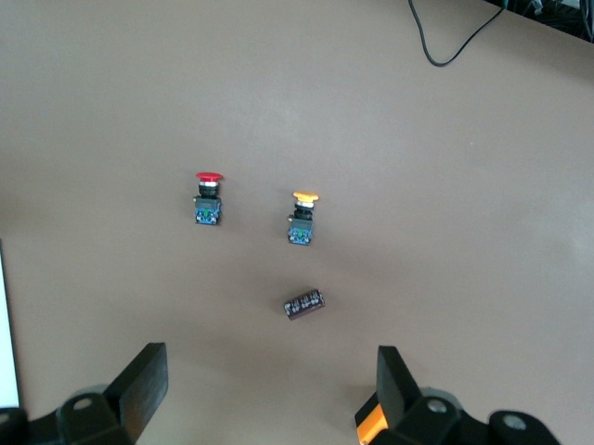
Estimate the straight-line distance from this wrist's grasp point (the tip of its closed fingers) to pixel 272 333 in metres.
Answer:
0.460

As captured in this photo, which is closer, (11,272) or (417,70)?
(417,70)

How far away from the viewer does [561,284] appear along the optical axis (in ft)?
1.923

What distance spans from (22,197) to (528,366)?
889 mm

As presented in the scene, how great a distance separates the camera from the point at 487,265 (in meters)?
0.583

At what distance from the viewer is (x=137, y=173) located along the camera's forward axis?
56.9 centimetres

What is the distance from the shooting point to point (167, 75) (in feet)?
1.790

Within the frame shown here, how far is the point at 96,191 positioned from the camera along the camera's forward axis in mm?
574

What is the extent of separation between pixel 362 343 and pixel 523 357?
277mm

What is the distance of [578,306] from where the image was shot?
1.941 feet

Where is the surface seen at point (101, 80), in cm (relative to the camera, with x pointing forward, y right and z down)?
(54.8, -30.4, -22.2)

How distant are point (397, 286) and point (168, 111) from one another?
0.460 metres

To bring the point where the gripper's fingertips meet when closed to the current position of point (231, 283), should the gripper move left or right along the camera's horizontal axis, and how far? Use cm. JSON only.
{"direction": "left", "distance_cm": 10.1}

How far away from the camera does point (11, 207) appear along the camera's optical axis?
57.9cm

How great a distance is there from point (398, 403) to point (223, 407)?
0.598m

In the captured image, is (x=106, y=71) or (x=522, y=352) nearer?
(x=106, y=71)

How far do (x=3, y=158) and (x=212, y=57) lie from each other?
371 mm

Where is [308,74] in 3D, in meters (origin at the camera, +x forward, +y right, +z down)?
(0.542, 0.014, -0.227)

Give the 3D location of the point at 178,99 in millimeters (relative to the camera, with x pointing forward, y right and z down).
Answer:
(551, -186, -192)

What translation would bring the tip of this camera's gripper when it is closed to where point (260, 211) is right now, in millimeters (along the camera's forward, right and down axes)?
(412, -52, -79)

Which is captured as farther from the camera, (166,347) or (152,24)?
(166,347)

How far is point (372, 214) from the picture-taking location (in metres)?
0.573

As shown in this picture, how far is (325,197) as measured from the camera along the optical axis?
0.570 m

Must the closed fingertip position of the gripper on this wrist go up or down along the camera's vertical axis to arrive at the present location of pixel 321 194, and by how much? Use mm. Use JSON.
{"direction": "up", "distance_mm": 107}

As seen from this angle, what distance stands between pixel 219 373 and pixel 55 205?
1.277ft
